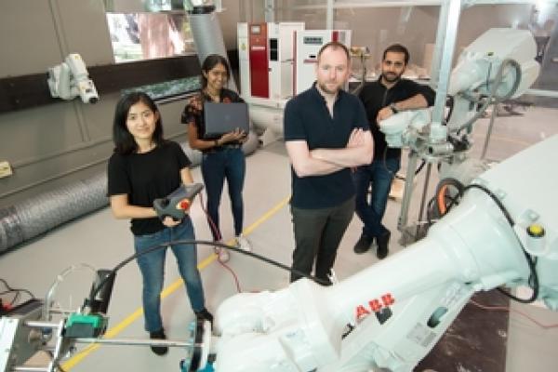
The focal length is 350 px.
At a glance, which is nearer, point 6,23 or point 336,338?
point 336,338

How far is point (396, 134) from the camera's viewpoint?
214 cm

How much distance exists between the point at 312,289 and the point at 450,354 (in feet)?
4.95

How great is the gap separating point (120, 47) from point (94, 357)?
10.2 ft

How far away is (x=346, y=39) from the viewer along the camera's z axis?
400 centimetres

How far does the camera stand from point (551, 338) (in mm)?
1979

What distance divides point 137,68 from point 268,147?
2005 mm

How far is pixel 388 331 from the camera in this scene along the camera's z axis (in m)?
0.88

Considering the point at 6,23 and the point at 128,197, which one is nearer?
the point at 128,197

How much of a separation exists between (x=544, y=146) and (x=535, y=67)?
180 centimetres

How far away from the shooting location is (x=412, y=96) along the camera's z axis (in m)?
2.25

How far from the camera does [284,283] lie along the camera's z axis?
245 cm

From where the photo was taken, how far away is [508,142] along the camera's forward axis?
4605 mm

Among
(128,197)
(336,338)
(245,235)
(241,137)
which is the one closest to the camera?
(336,338)

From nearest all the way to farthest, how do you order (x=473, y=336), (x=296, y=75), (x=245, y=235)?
(x=473, y=336)
(x=245, y=235)
(x=296, y=75)

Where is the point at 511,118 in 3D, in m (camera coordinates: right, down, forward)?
(3.41, -0.99, 5.17)

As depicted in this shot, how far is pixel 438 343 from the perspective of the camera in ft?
6.18

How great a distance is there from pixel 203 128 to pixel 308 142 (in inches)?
37.3

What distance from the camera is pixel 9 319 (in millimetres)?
682

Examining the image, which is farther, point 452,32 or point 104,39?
point 104,39

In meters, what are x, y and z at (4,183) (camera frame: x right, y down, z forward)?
(-2.42, -0.02, 3.10)

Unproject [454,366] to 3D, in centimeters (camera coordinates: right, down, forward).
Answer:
(88, 90, 175)

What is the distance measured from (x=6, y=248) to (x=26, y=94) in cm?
130
